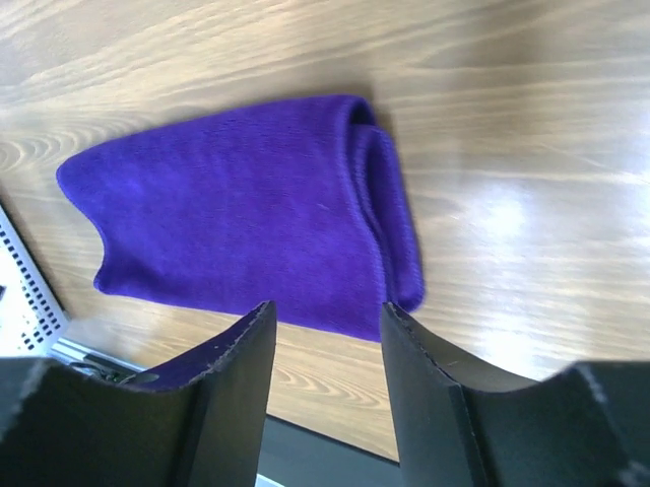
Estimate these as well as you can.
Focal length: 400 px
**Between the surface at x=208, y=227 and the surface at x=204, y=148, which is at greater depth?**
The surface at x=208, y=227

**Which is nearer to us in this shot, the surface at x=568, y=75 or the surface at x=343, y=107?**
The surface at x=568, y=75

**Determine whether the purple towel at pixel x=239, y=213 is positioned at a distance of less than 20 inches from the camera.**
Yes

